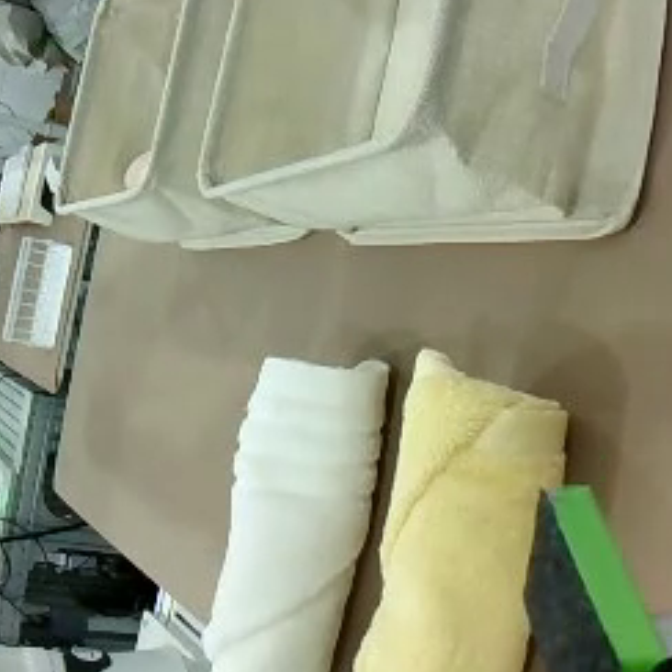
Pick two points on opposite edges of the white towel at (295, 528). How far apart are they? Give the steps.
Actual size ~ 8.2 cm
Edge pixels: (229, 517), (365, 540)
Apparent size = sqrt((365 - 229)**2 + (540 - 517)**2) = 138 px
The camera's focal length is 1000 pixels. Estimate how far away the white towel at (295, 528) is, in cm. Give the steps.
Distance = focal length * actual size / apparent size = 1000 * 8.2 / 138 = 59.4 cm
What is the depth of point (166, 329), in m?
0.974
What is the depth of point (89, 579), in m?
2.447
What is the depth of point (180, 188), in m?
0.695
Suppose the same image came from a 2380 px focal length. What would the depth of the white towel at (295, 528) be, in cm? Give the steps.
Distance = focal length * actual size / apparent size = 2380 * 8.2 / 138 = 141.4 cm
